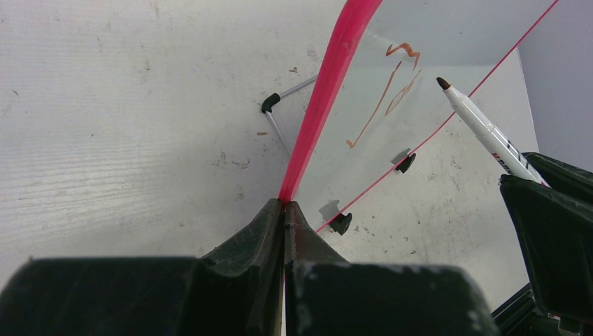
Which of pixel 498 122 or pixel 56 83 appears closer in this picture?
pixel 56 83

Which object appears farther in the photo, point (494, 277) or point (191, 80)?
point (494, 277)

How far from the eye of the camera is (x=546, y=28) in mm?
730

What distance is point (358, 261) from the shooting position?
37.7 cm

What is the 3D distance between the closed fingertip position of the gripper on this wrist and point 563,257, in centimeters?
14.2

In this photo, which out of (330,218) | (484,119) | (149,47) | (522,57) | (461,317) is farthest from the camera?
(522,57)

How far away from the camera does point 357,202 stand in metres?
0.387

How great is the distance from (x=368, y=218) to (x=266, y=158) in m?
0.161

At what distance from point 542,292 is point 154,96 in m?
0.315

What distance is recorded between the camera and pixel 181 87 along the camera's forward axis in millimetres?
288

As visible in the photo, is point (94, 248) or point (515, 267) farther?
point (515, 267)

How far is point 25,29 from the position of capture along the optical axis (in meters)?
0.231

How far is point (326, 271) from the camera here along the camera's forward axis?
3.2 centimetres

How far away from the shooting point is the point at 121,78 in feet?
0.858

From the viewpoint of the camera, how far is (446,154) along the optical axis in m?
0.504

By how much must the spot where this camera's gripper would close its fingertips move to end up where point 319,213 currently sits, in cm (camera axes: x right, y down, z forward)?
(3.5, 3.2, 20.9)

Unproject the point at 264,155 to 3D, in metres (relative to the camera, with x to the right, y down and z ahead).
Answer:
(-0.032, -0.018, 0.326)

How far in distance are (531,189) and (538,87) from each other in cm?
82.3

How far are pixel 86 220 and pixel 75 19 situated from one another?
16.6cm

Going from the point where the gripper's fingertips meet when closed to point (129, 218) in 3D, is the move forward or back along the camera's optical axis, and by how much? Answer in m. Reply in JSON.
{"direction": "forward", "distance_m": 0.103}

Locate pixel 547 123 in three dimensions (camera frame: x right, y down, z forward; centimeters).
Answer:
(63.3, -12.1, 74.9)

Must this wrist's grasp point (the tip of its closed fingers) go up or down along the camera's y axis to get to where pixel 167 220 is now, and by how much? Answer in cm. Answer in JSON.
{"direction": "down", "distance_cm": 2.6}

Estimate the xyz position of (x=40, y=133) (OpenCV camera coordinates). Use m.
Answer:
(-0.194, -0.029, 0.228)

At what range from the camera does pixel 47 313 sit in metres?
0.030

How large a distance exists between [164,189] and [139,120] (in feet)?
0.212

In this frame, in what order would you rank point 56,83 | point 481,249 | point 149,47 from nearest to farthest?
point 56,83, point 149,47, point 481,249

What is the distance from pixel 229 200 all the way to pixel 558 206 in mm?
247
